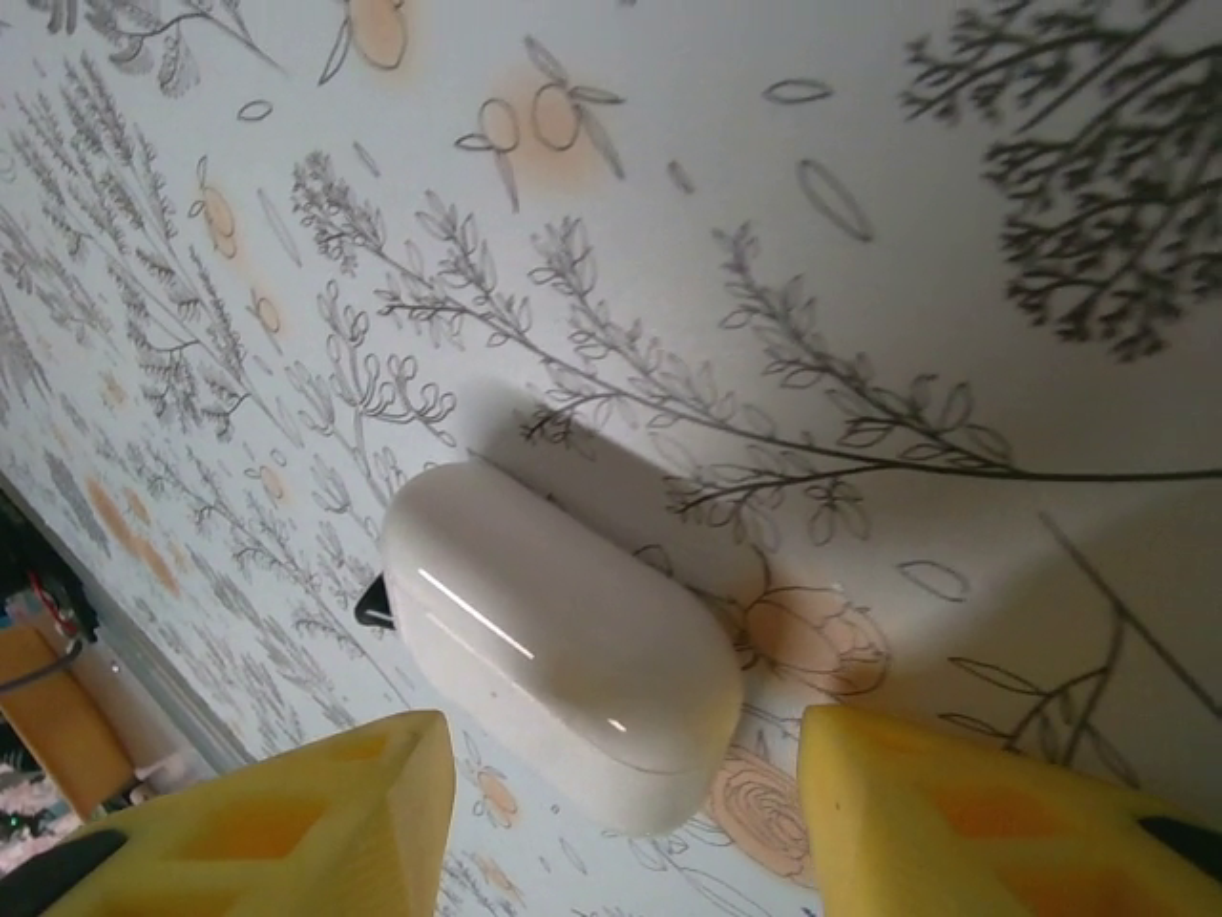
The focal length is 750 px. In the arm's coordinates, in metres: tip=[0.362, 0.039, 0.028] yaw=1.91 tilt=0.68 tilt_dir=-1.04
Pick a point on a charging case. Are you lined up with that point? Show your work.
Charging case: at (564, 640)
Where the gripper would land if lowered straight down: (626, 742)
Gap right in the image ≈ -0.009 m
Gap up in the image ≈ 0.013 m
Image right, in the arm's axes = (cos(yaw), sin(yaw)) = (cos(1.91), sin(1.91)) = (-0.333, 0.943)
Image up, in the arm's axes = (-sin(yaw), cos(yaw)) = (-0.943, -0.333)
Move = gap right × image right + gap up × image up = -0.009 × (-0.333, 0.943) + 0.013 × (-0.943, -0.333) = (-0.009, -0.013) m
Target = tip + move = (0.362, 0.039) + (-0.009, -0.013) = (0.353, 0.026) m
Length of the move = √((-0.009)² + (-0.013)²) = 0.016 m
Lined up (within 0.02 m)? 0.016 < 0.02, so yes
